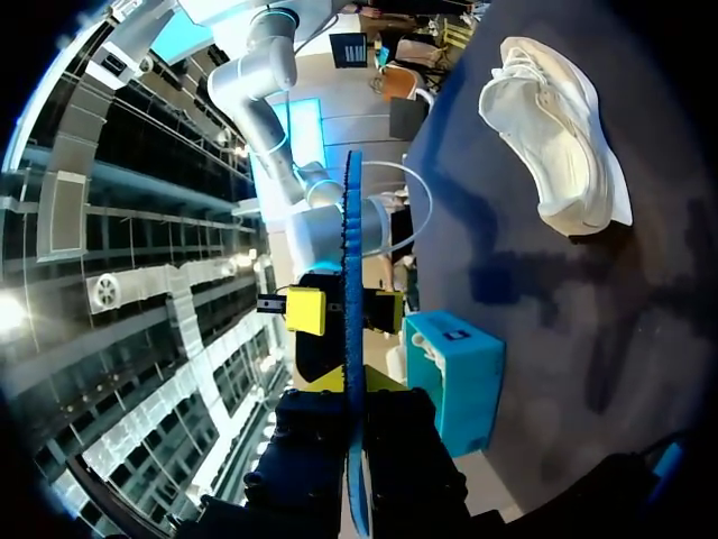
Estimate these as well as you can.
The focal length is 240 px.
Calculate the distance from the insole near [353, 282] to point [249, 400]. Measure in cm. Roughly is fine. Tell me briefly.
I'd say 719 centimetres.
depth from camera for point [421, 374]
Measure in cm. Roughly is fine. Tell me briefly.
Somewhere near 75 centimetres.
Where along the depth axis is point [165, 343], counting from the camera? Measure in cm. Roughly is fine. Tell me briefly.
Roughly 342 centimetres.
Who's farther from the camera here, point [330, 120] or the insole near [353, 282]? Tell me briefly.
Point [330, 120] sits farther back.
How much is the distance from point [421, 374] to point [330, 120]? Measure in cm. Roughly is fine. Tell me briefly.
It comes to 208 centimetres.
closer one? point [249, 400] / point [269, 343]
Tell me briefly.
Point [249, 400] is closer.
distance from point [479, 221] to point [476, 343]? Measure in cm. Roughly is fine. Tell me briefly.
Around 26 centimetres.
